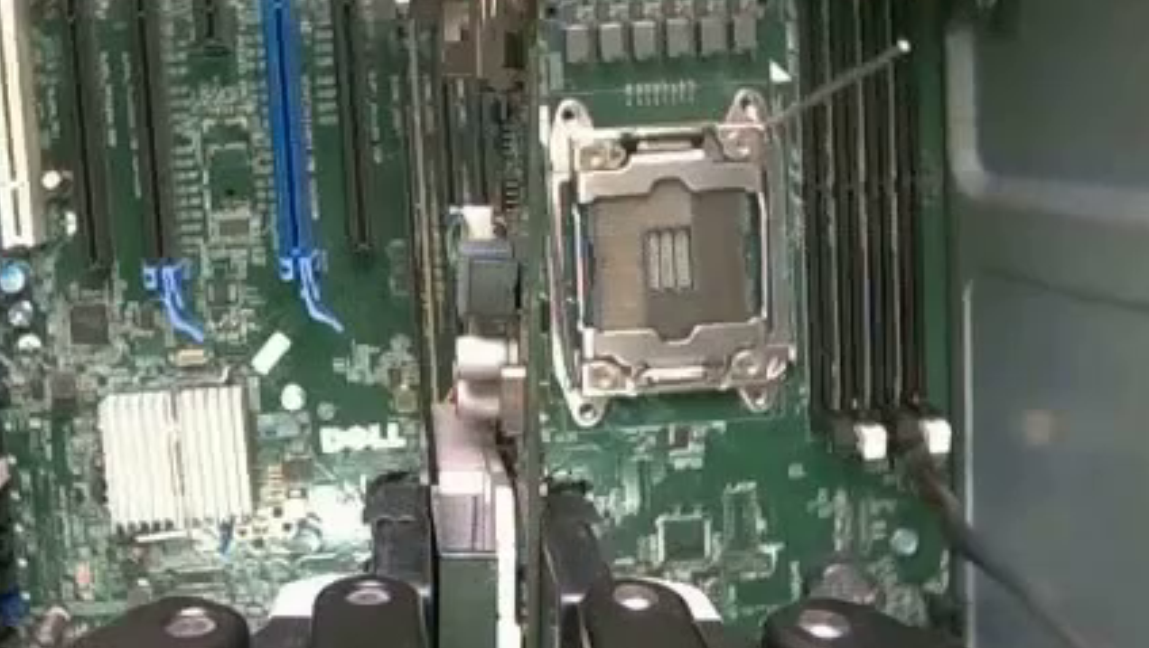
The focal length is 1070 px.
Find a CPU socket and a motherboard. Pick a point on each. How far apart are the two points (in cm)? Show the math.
CPU socket: pixel (670, 248), depth ≈ 33.3 cm
Motherboard: pixel (193, 150), depth ≈ 32.7 cm
Difference in the image plane ≈ 15.0 cm
Depth difference = 33.3 - 32.7 = 0.6 cm
Total distance = √(difference in the image plane² + depth difference²) = √(15.0² + 0.6²) = 15.0 cm
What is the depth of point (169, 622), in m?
0.100
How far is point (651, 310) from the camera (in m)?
0.334
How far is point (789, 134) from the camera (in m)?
0.335
